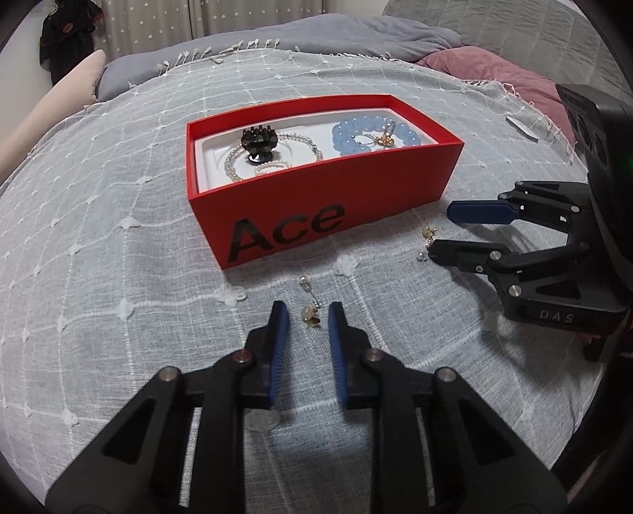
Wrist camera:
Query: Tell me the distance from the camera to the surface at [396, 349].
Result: Maybe 11.0 cm.
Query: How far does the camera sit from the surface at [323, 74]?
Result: Somewhere near 38.6 cm.
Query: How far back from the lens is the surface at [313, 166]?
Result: Depth: 10.7 cm.
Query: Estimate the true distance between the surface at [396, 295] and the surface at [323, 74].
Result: It comes to 44.8 cm.
